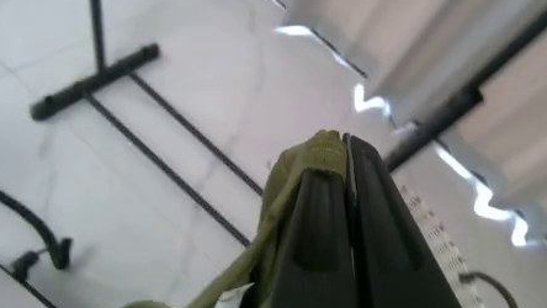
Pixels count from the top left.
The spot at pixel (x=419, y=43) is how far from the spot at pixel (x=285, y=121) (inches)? 19.8
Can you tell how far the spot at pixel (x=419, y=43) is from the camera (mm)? 1252
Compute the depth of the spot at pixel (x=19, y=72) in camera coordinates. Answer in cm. 114.2
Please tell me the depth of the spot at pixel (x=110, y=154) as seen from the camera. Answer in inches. 43.5
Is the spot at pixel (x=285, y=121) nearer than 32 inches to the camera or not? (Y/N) N
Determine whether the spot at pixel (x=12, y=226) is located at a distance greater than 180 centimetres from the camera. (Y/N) N
